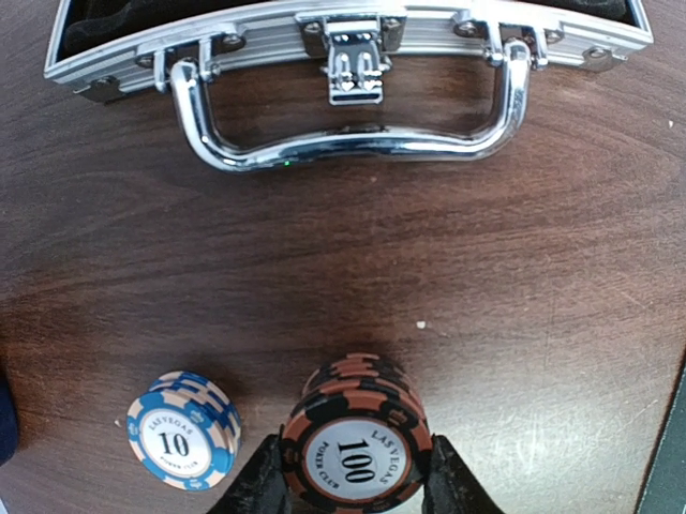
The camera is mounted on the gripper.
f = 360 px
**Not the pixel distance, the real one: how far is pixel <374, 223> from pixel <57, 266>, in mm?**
Roughly 131mm.

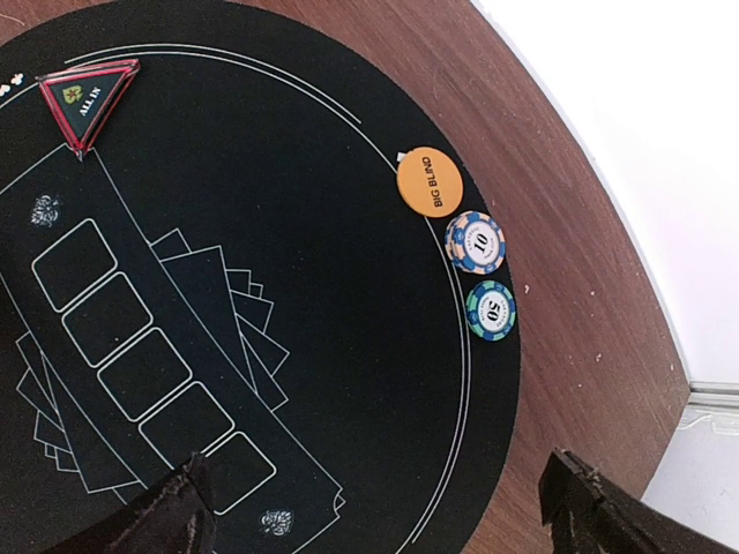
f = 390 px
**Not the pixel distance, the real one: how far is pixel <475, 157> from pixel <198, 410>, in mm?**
Roughly 249mm.

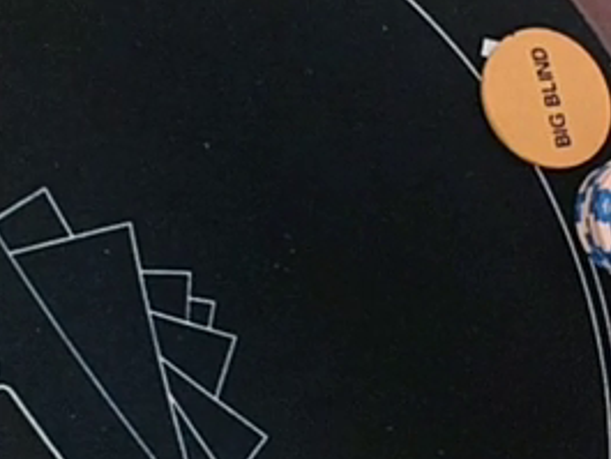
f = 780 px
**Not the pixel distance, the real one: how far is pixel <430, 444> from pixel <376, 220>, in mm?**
Roughly 68mm.

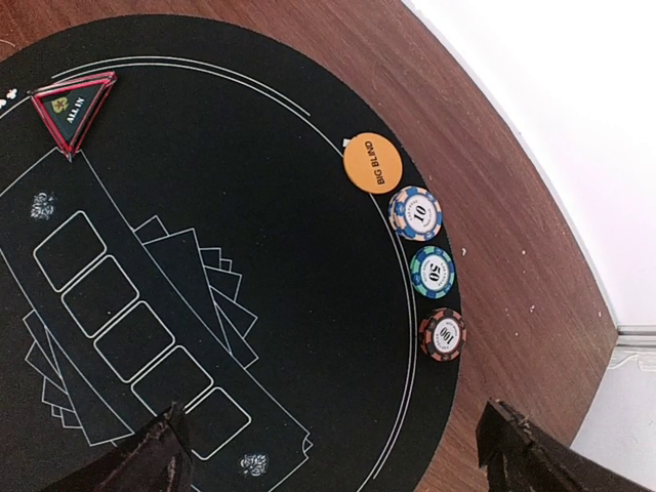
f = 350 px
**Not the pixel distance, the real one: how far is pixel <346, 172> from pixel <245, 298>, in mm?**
Roughly 114mm.

